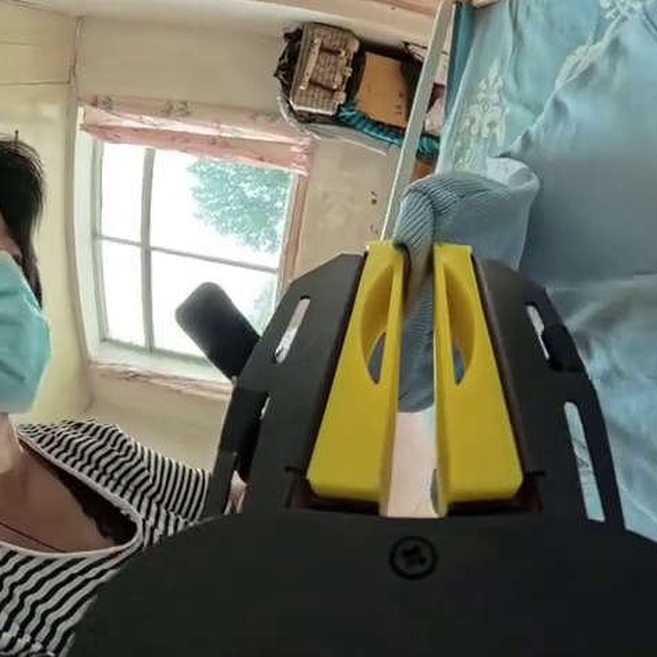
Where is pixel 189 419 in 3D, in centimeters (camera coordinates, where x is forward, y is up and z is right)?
(444.6, -105.6, -161.5)

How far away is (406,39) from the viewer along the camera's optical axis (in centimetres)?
181.8

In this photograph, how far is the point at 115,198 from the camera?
379.0 cm

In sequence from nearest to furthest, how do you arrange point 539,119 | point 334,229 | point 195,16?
point 539,119 → point 195,16 → point 334,229

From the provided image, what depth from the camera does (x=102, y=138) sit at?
121.66 inches

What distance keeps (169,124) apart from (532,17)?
3316mm

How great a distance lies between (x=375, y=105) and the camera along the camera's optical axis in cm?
224.0

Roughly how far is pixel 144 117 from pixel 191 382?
2.657m

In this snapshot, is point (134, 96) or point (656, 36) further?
point (134, 96)

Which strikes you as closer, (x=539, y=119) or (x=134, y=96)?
(x=539, y=119)

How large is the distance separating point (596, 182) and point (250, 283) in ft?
12.820

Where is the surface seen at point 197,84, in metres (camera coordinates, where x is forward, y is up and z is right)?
(2.826, 1.950, -1.202)

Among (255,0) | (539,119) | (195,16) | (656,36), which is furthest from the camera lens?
(195,16)

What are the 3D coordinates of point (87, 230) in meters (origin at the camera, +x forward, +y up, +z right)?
(3.926, 0.940, -2.725)

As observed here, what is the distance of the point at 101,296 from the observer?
438.4cm

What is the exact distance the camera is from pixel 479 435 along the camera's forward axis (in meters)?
0.068

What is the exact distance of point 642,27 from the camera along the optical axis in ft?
0.738

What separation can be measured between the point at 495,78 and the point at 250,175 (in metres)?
3.120

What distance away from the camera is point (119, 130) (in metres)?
3.076

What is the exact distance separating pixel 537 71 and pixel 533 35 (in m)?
0.091

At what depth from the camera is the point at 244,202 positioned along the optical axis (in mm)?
3585

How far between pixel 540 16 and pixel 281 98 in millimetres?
2196

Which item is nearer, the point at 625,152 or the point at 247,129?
the point at 625,152
